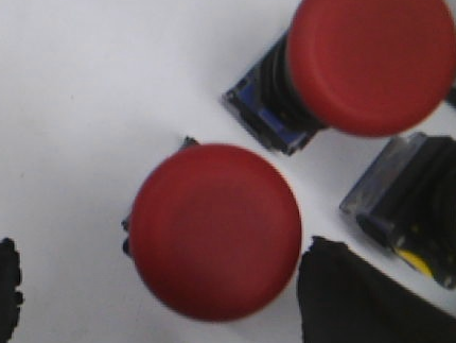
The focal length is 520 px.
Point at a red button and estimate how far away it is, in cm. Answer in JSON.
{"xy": [371, 47], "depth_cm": 11.6}
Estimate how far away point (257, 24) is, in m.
0.19
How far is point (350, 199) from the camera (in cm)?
18.9
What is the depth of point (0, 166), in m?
0.18
